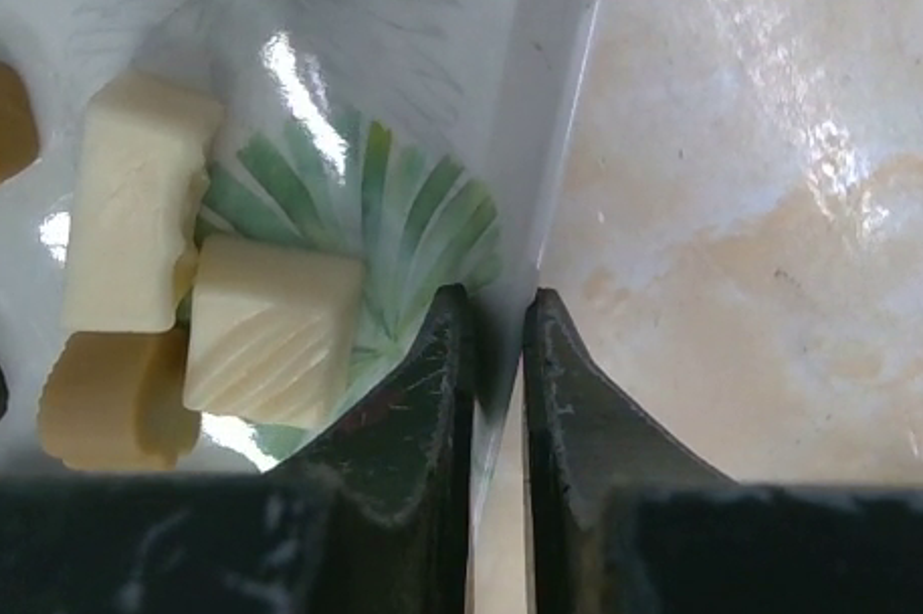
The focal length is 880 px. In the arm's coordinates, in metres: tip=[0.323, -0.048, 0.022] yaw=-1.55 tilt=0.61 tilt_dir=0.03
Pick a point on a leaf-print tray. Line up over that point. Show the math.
Leaf-print tray: at (390, 57)
Where the gripper would land: (509, 290)
Error right in the picture ≈ -0.019 m
Error up in the picture ≈ 0.041 m
Picture right, in the arm's axes = (cos(yaw), sin(yaw)) = (cos(-1.55), sin(-1.55)) = (0.021, -1.000)
Picture up, in the arm's axes = (-sin(yaw), cos(yaw)) = (1.000, 0.021)
Move = error right × picture right + error up × picture up = -0.019 × (0.021, -1.000) + 0.041 × (1.000, 0.021) = (0.041, 0.020) m
Target = tip + move = (0.323, -0.048) + (0.041, 0.020) = (0.364, -0.028) m
Distance to move = √(0.041² + 0.020²) = 0.046 m
Already lined up (within 0.02 m)? 0.046 ≥ 0.02, so no
